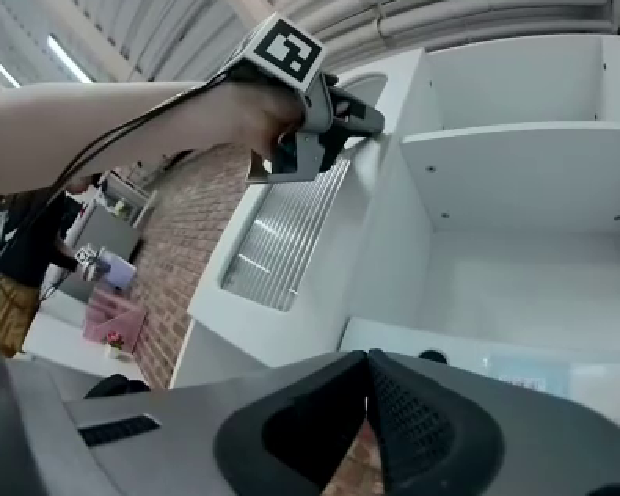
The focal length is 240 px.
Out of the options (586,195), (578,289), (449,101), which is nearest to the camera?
(586,195)

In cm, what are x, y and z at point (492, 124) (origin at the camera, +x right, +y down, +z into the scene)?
(48.5, -33.9, 47.1)

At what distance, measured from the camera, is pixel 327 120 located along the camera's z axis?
0.22 meters

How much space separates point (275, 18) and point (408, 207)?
31.6cm

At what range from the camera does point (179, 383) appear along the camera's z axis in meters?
0.41

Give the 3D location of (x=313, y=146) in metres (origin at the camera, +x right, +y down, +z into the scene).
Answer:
(0.001, -0.108, 0.242)

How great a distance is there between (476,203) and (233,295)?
17.30 inches

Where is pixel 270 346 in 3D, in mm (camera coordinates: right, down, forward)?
(-44, 105, 254)

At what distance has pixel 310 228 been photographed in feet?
1.03

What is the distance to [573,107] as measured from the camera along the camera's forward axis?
0.29m

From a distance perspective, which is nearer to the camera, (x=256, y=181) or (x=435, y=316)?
(x=256, y=181)

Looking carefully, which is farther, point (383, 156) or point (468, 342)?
point (383, 156)

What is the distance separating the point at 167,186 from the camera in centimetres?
330.7

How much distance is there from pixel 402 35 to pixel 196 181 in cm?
218.2

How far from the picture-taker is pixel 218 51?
188.1cm

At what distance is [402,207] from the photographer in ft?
1.10

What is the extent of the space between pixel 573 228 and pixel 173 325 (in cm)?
166.0

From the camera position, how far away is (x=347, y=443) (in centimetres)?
9.4

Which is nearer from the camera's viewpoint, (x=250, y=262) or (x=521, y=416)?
(x=521, y=416)

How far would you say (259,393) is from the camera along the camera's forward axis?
0.07 m

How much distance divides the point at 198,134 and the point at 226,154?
2.18 m

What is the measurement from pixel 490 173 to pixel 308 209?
29.0cm

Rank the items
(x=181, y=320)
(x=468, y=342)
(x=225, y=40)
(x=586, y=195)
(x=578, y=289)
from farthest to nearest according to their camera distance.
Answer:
(x=225, y=40)
(x=181, y=320)
(x=578, y=289)
(x=586, y=195)
(x=468, y=342)
